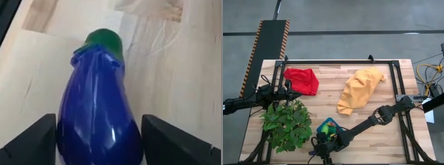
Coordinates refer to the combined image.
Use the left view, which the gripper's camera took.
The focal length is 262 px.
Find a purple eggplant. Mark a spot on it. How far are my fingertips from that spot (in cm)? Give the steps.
Where the fingertips would meet: pixel (105, 125), depth ≈ 10.9 cm
Purple eggplant: pixel (98, 134), depth ≈ 9.4 cm
Ahead = object depth - fingertip depth = 9.4 - 10.9 = -1.5 cm
Right of the fingertips ≈ -0.4 cm
Down from the fingertips ≈ 0.1 cm
Total distance = √(ahead² + right² + down²) = √((-1.5)² + (-0.4)² + 0.1²) = 1.6 cm
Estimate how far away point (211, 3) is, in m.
0.152
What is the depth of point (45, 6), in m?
0.158
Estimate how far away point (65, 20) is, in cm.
15.3
